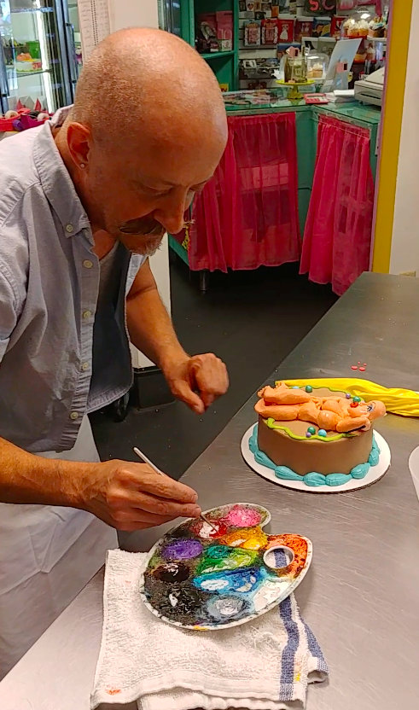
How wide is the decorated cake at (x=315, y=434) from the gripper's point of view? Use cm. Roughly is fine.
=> 19 centimetres
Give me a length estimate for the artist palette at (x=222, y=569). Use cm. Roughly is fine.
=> 25 centimetres
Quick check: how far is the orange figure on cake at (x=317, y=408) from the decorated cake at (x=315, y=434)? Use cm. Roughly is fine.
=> 7 centimetres
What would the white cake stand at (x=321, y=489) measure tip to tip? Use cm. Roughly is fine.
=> 22 centimetres
